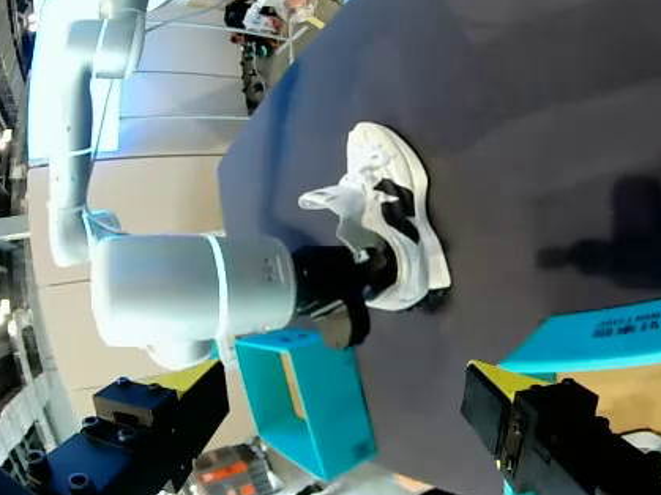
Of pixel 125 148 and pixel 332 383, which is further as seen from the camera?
pixel 125 148

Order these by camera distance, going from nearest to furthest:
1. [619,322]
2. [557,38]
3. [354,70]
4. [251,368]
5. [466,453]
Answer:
1. [619,322]
2. [557,38]
3. [466,453]
4. [354,70]
5. [251,368]

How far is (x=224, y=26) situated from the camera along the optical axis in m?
2.48

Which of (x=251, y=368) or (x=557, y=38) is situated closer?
(x=557, y=38)

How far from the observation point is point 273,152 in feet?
2.77

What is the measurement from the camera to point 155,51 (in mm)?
2154

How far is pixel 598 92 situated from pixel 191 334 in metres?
0.48

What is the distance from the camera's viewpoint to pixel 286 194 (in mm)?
812

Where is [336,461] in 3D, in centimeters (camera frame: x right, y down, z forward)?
(0.8, 43.4, 57.8)

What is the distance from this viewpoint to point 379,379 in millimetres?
603

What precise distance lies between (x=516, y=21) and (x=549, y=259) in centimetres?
30.4

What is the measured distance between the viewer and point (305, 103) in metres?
0.70

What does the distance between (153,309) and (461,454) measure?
20.12 inches

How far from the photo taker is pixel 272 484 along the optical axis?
3786 millimetres

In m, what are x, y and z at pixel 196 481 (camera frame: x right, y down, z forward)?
(-1.742, 2.979, 3.228)

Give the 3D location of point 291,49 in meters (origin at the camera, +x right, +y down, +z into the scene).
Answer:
(-0.307, -1.462, 2.152)

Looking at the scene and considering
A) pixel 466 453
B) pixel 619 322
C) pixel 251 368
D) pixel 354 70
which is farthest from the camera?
pixel 251 368

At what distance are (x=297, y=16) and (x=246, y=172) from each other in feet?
5.50

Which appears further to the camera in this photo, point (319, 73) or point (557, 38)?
point (319, 73)

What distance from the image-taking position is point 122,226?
6.391 feet

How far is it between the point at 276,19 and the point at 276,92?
2.04m

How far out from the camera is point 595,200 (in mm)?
273

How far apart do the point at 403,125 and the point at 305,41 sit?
78.37 inches
